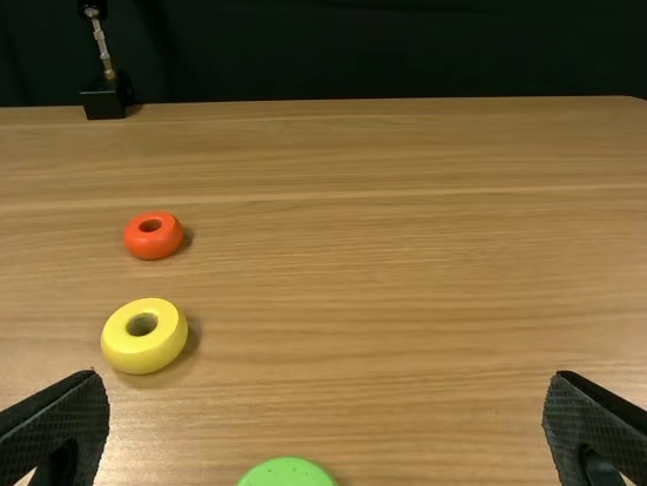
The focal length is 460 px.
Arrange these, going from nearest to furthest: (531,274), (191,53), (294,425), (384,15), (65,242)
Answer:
1. (294,425)
2. (531,274)
3. (65,242)
4. (384,15)
5. (191,53)

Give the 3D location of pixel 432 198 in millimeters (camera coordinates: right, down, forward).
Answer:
(98, -40, 410)

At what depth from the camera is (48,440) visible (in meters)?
0.08

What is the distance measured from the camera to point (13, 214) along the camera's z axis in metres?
0.40

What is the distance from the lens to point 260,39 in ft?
2.08

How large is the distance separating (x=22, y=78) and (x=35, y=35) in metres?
0.07

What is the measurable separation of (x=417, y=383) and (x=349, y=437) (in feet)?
0.17

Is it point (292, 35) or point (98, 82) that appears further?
point (292, 35)

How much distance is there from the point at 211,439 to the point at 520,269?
0.791ft

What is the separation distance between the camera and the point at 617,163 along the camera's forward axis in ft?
1.51

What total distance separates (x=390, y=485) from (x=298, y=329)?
0.353 ft

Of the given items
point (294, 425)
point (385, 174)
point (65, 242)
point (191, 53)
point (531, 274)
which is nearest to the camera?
point (294, 425)

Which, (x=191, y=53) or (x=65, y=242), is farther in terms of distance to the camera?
(x=191, y=53)

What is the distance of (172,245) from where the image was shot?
0.34 metres

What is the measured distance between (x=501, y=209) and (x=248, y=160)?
0.25m

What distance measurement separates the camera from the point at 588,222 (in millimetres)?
382

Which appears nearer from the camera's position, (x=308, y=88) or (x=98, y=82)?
(x=98, y=82)

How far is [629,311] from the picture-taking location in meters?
0.30

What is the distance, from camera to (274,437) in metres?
0.24

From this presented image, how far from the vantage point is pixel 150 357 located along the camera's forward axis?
257 mm

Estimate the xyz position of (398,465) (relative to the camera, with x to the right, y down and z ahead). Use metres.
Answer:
(0.037, 0.109, 0.226)

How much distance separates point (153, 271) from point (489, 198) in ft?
0.95

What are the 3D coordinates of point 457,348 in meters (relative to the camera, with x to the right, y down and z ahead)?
(0.082, 0.065, 0.282)
